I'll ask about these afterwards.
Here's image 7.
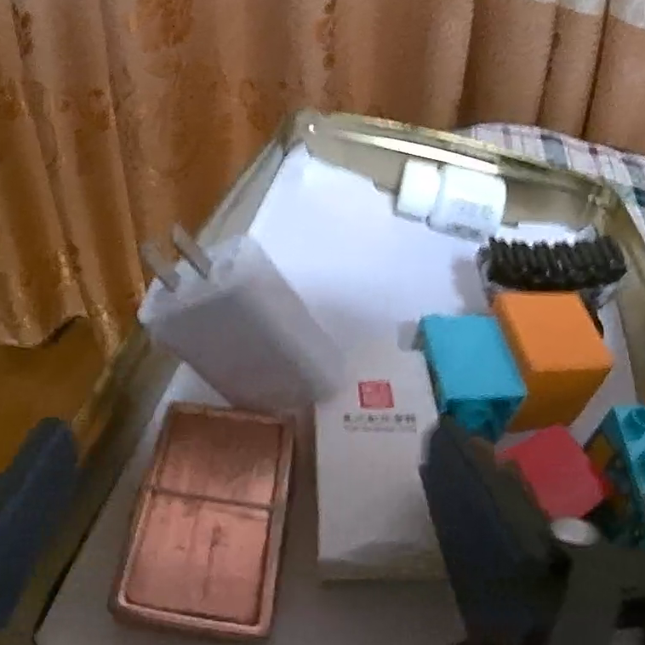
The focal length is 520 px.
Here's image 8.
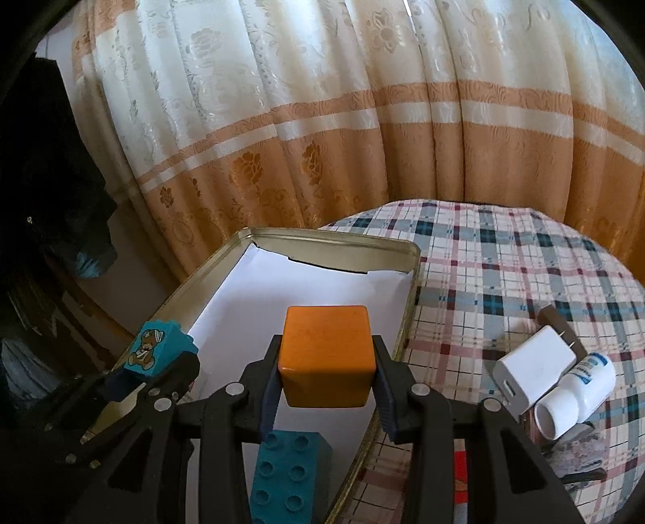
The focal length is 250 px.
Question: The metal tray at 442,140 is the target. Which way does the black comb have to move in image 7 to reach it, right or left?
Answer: Left

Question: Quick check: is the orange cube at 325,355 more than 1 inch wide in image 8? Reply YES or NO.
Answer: YES

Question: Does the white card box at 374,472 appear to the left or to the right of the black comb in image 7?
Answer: Left

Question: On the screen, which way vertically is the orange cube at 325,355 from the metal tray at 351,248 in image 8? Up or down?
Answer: Down

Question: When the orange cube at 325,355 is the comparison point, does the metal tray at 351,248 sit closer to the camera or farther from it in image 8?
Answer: Farther

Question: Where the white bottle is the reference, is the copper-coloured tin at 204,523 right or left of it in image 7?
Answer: Left

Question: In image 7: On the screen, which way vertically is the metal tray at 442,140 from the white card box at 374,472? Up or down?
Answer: Up

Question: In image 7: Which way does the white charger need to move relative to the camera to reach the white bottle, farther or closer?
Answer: Farther

